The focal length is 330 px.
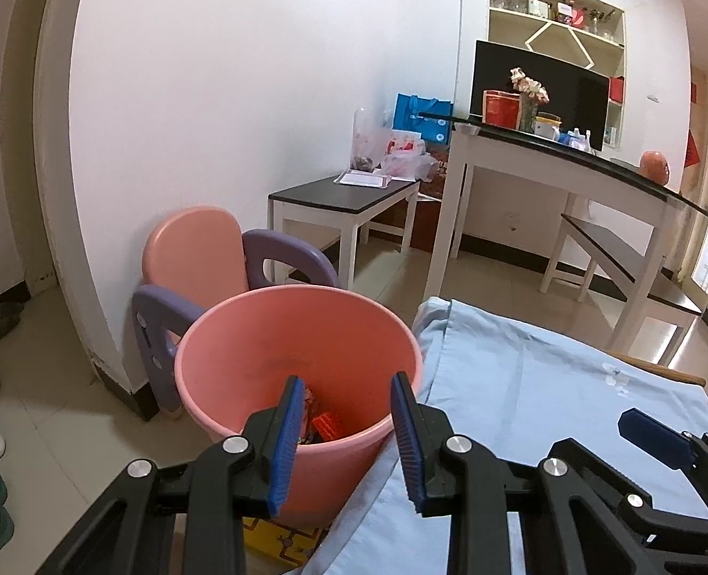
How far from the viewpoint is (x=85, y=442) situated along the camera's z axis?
1.931 ft

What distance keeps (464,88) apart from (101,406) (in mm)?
2208

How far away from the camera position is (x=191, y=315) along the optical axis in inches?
18.52

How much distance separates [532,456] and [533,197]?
71.73 inches

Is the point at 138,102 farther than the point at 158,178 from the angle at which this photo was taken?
No

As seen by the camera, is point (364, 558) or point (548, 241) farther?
point (548, 241)

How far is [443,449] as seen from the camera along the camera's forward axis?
7.5cm

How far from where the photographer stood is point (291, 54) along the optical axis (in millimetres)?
861

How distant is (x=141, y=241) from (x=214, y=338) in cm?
45.5

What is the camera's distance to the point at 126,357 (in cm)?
62.1

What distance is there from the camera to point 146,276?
544mm

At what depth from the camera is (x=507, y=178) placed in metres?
1.681

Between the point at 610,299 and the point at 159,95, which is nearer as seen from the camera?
the point at 159,95

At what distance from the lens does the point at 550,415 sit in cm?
27.3

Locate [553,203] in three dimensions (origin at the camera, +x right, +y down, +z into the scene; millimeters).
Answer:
(1171, -502, 1629)

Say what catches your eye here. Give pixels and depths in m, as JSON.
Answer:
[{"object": "light-blue cloth", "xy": [532, 374], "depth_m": 0.321}, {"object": "pink bucket", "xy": [291, 332], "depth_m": 0.394}]

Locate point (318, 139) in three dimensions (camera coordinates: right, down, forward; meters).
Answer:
(-0.138, -0.590, 1.208)

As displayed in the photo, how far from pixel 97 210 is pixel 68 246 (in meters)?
0.126
